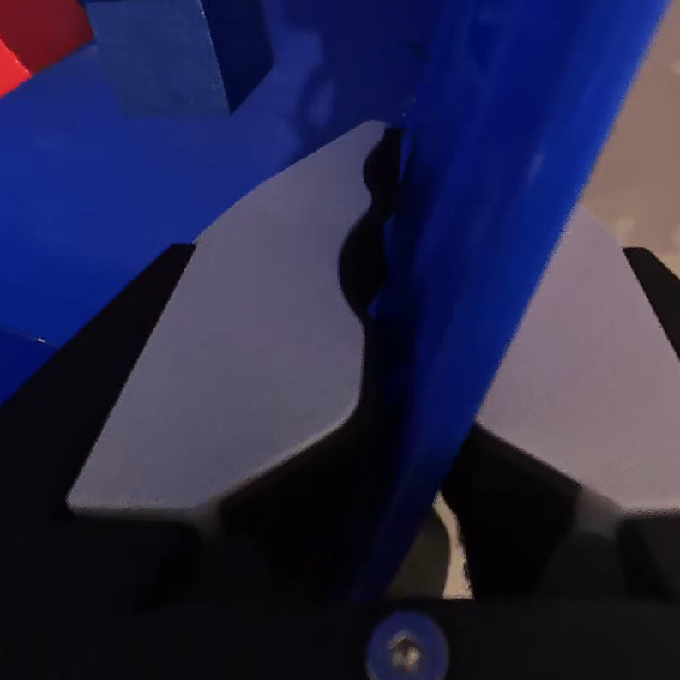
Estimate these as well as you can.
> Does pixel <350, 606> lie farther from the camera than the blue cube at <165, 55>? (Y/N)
N
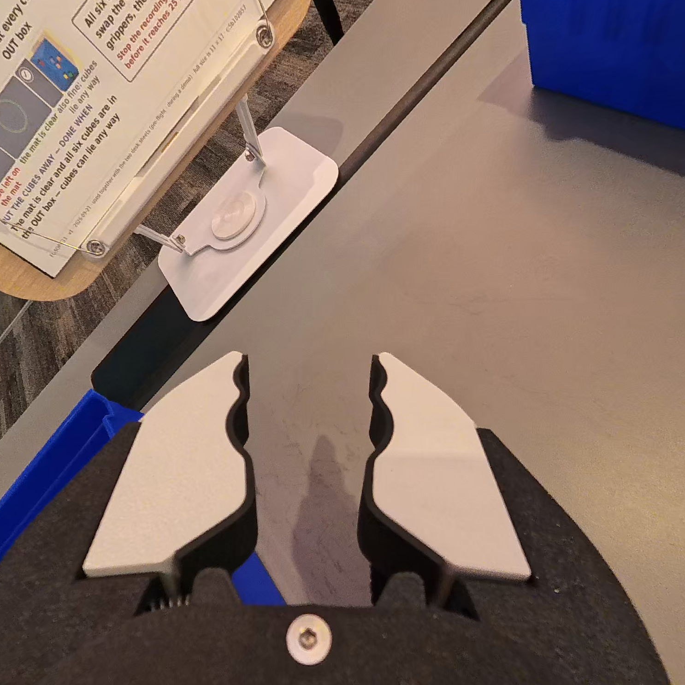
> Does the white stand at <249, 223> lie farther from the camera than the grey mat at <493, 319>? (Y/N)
Y
